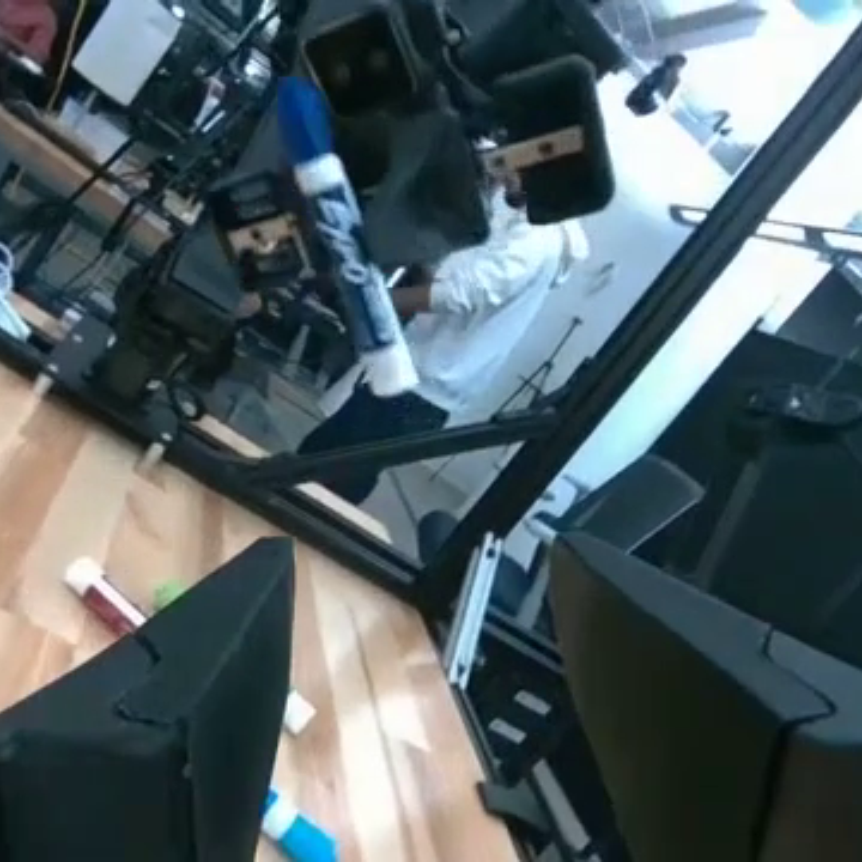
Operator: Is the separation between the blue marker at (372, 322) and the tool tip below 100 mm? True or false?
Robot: false
